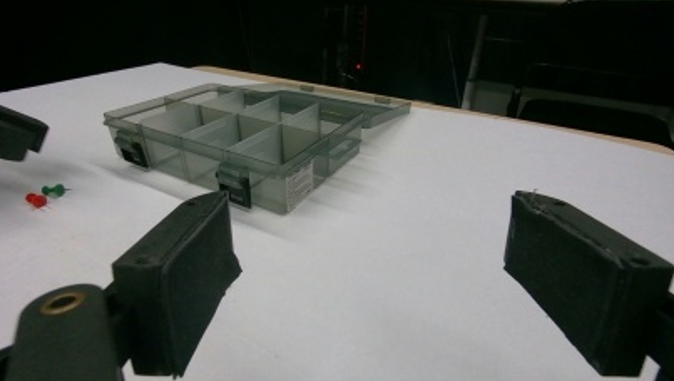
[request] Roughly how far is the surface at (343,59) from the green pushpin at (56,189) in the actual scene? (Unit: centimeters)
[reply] ~198.3 centimeters.
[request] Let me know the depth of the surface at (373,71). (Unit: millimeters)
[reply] ~2082 millimeters.
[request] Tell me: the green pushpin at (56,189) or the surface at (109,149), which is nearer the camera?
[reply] The green pushpin at (56,189).
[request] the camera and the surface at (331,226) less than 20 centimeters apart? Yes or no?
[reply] No.
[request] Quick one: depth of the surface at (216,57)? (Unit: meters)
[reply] ~1.480 meters.
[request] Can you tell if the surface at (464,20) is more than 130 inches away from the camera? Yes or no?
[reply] No.
